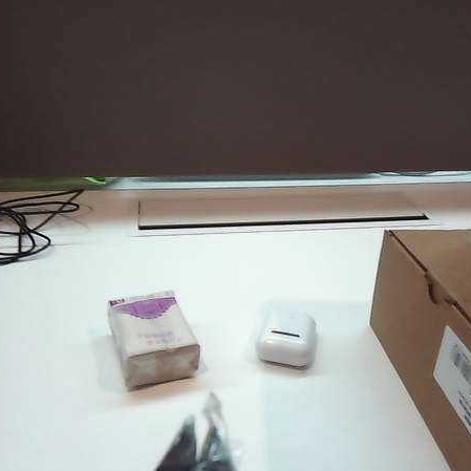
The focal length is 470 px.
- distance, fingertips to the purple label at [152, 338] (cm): 25
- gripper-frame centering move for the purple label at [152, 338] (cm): left by 6, then down by 14
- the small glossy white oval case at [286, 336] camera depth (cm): 35
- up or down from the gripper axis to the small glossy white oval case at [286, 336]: down
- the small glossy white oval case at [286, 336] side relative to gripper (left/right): right
